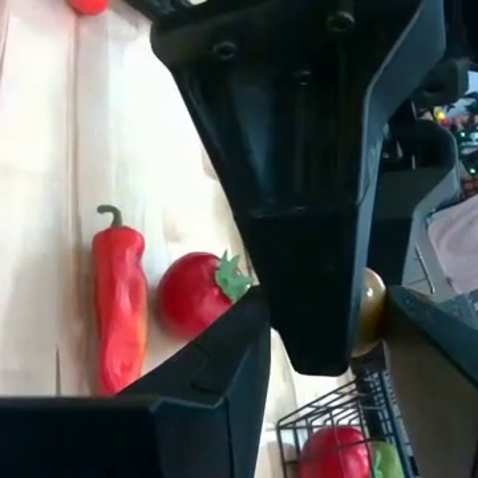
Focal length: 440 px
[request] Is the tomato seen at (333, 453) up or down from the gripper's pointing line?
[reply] Down
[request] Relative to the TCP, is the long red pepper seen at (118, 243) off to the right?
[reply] No
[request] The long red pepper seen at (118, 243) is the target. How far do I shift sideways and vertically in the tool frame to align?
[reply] 12.6 cm left; 4.9 cm down
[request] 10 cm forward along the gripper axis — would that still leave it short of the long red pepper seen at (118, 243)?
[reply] Yes
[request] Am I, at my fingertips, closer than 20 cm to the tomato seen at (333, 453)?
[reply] No
